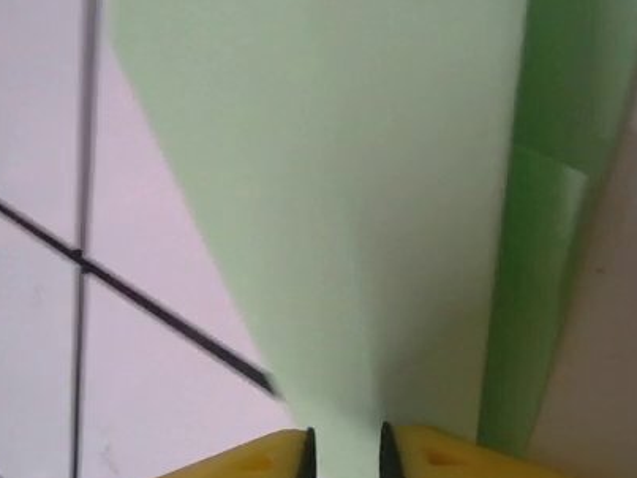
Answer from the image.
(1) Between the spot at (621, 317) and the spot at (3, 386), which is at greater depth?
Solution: The spot at (3, 386) sits farther back.
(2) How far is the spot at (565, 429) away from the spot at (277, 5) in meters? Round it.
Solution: About 0.08 m.
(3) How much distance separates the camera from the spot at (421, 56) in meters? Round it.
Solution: Its depth is about 0.09 m.
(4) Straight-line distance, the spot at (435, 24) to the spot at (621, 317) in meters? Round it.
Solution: Around 0.05 m.
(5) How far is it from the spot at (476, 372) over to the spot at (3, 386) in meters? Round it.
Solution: Straight line: 0.16 m.
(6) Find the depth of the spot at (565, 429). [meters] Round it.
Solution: The depth is 0.08 m.
